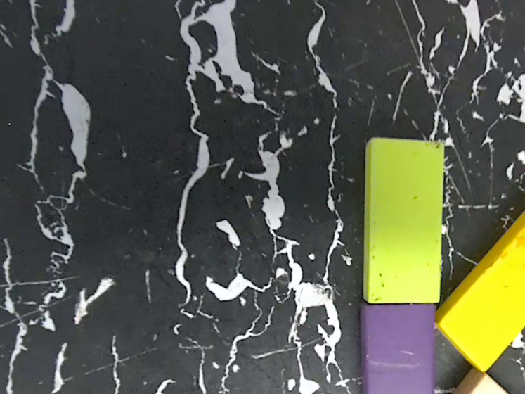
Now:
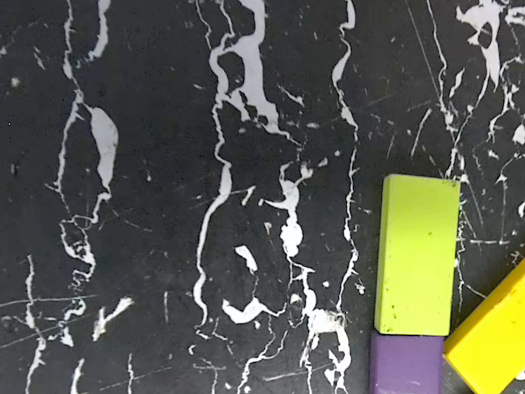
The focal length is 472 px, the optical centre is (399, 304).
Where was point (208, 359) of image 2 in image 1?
[194, 338]
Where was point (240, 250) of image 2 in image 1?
[222, 224]
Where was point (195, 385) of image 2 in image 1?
[181, 366]
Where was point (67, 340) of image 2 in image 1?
[49, 325]
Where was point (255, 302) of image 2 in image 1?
[239, 278]
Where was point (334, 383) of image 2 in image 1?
[324, 358]
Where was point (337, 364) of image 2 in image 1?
[327, 338]
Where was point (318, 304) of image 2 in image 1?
[305, 278]
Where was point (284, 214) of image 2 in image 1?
[265, 186]
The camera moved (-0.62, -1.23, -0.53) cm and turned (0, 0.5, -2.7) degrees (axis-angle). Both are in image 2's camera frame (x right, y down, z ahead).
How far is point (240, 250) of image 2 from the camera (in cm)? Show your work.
Match in image 1: (222, 224)
Lens distortion: small, but non-square pixels can throw off triangulation
Depth ≈ 19.2 cm
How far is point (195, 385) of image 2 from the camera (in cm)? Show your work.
Match in image 1: (181, 366)
Lens distortion: small
With the camera's turn undone = (181, 366) rotated by (0, -0.5, 2.7) degrees = (173, 356)
Parallax in y = 356 - 385 = -29 px
Pixels from centre = 356 - 304 = 52 px
Depth = (focal length · move down - pixels from centre · move ahead) / parallax = (472 · (-1.23) - 52 · (-0.53)) / (-29) = (-580.56 - (-27.56)) / (-29) = -553 / (-29) = 19.1 cm
